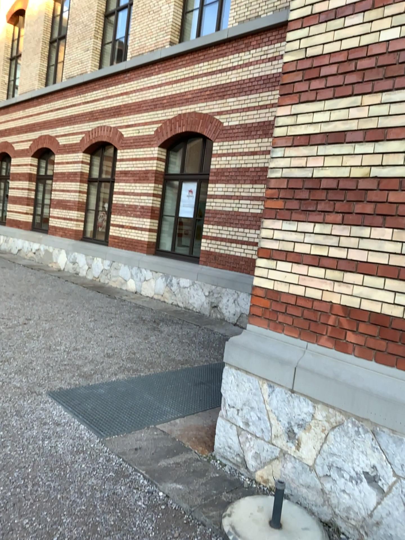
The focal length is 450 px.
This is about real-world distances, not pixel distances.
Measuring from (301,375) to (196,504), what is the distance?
3.28 feet

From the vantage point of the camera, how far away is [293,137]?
3.05 m

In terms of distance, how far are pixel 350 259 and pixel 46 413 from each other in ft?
8.73

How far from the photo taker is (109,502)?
2656 mm

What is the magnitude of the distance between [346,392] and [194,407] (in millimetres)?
1844

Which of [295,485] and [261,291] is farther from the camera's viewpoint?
[261,291]

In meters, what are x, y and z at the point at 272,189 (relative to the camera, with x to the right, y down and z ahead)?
(0.50, -0.52, 3.18)

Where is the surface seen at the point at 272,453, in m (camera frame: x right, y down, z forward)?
(0.46, 1.25, 2.96)

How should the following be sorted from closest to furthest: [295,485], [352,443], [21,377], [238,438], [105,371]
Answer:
1. [352,443]
2. [295,485]
3. [238,438]
4. [21,377]
5. [105,371]

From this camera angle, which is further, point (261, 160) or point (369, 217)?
point (261, 160)

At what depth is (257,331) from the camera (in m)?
3.19

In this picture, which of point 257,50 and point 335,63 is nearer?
point 335,63

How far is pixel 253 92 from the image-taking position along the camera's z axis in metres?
3.37

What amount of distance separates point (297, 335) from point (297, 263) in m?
0.48

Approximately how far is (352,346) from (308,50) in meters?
1.93

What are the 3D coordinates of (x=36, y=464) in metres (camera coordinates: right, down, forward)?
(-1.09, 1.31, 2.96)

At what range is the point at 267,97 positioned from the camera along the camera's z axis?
3.24 meters

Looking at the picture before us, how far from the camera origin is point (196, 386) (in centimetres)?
472

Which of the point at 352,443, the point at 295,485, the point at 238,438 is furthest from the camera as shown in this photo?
the point at 238,438

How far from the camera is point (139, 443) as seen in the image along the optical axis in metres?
3.35

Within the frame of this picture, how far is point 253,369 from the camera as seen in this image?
3098mm

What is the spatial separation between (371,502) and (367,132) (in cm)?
210

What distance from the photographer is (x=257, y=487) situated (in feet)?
9.51
